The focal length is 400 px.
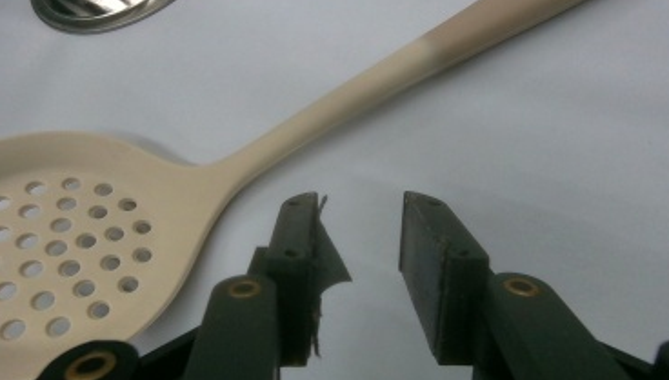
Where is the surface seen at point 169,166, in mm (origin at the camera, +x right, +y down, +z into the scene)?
(-72, -10, 172)

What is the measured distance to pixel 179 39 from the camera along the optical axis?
0.21 meters

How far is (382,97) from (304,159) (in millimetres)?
41

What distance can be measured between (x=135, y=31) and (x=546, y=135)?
22.1 centimetres

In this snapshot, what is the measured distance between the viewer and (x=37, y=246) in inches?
5.82

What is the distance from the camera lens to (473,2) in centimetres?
16.0

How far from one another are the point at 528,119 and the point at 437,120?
3.3cm

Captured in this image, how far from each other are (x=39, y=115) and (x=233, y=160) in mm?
143

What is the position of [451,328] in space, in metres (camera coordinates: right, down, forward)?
(0.022, 0.026, 0.074)

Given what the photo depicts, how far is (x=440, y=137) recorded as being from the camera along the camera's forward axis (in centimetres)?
15.8

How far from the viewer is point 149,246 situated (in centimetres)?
16.0

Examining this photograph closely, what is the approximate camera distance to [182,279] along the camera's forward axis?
0.489 ft

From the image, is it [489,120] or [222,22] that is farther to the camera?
[222,22]

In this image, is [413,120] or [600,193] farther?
[413,120]

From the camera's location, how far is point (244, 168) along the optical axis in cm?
16.2

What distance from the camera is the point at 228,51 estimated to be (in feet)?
0.67

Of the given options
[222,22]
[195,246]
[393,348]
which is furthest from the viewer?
[222,22]

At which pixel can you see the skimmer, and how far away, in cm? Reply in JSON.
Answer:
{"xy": [77, 253], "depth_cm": 15.1}
